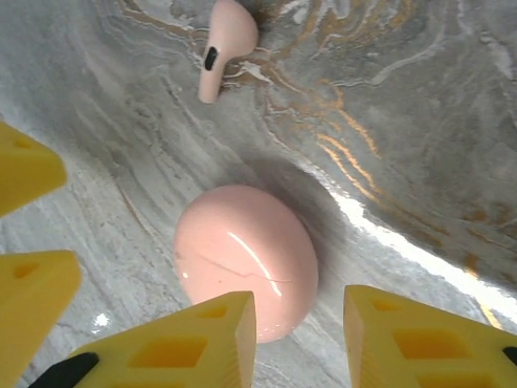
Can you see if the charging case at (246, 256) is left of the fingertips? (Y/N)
Y
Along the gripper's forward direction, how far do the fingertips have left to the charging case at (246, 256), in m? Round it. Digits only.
0.02
